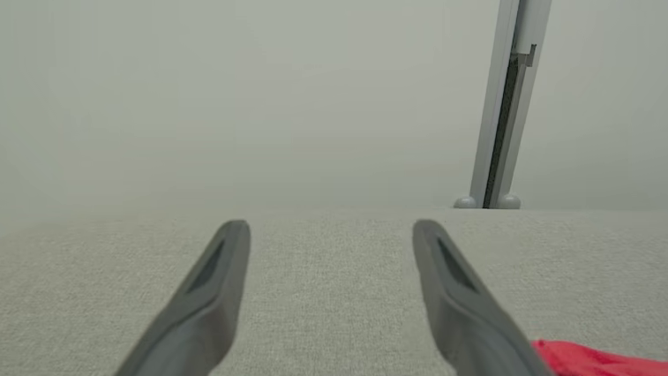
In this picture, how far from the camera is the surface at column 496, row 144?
769 mm
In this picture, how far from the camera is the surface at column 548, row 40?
678 mm
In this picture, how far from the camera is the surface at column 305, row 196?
778 mm
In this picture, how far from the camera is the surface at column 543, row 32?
671 mm
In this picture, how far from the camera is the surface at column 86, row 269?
360 mm
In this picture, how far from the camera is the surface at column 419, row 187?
771 mm
